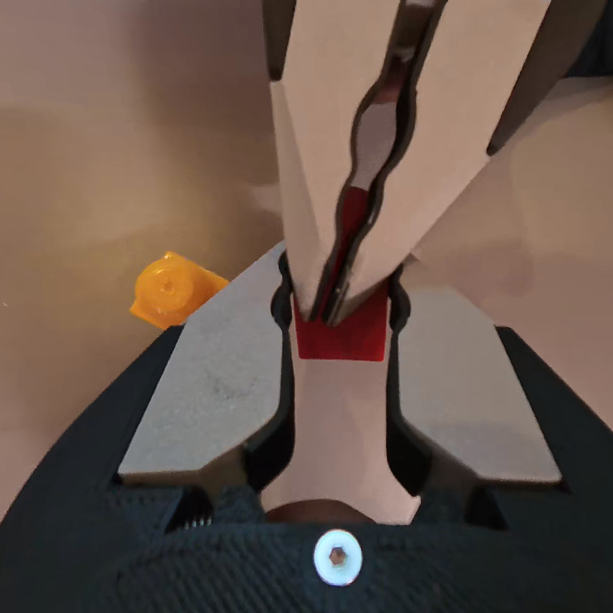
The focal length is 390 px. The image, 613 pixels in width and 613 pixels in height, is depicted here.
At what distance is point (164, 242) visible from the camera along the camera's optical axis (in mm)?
217

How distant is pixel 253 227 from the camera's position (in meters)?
0.222

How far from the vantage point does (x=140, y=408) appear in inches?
3.07

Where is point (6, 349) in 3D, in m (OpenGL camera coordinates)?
(-0.141, -0.019, -0.204)

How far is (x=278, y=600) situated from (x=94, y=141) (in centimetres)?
23.9

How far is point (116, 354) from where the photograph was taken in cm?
20.8

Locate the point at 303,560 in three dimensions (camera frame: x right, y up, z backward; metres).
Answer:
(0.000, -0.032, -0.052)

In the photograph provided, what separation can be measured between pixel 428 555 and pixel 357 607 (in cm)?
1.1

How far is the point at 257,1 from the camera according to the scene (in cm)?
24.0

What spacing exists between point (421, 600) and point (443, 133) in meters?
0.096

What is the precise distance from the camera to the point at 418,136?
9.7 cm

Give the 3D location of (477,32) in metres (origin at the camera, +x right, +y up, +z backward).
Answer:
(0.043, 0.069, -0.091)

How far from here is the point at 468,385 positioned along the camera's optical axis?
0.252 ft

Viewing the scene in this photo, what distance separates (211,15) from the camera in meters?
0.236

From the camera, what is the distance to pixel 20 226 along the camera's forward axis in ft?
0.694
